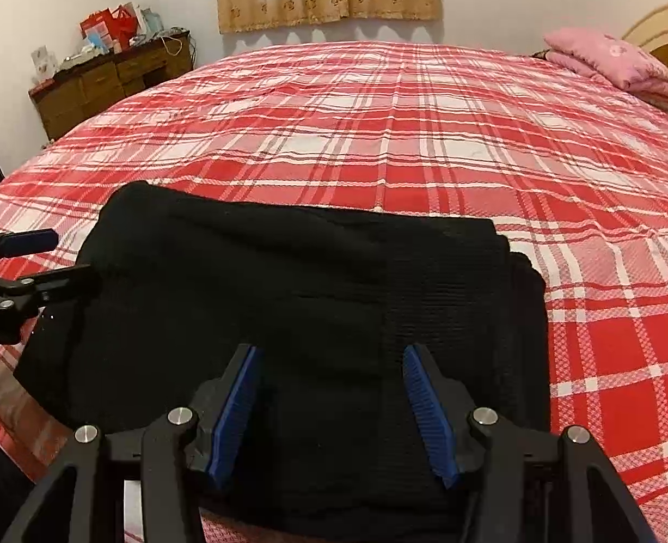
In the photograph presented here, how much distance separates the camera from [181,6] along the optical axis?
1785 millimetres

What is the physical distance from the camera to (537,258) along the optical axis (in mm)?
170

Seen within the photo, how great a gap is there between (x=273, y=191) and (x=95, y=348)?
0.577ft

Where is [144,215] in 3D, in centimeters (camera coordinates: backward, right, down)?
(-17.6, -11.4, -3.3)

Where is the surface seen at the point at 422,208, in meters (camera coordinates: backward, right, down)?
(-0.218, 0.060, -0.042)

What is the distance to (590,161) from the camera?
28.3 cm

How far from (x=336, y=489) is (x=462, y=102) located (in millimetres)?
484

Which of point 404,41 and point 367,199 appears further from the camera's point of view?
point 404,41

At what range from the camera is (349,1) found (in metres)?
1.614

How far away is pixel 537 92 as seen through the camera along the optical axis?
1.656ft

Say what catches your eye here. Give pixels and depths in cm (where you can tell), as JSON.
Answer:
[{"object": "red plaid bed cover", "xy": [435, 150], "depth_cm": 29.5}, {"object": "folded pink blanket", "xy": [614, 63]}, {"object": "black pants", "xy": [304, 319], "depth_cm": 13.6}, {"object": "wooden dresser", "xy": [108, 85], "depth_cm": 139.7}]

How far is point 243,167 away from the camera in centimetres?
29.6

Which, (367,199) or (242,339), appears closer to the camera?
(242,339)

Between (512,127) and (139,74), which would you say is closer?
(512,127)

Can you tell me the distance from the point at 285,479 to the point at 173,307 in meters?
0.095

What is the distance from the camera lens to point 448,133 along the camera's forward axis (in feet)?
1.066

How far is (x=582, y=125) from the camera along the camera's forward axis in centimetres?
37.2

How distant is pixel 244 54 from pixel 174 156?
1.092m
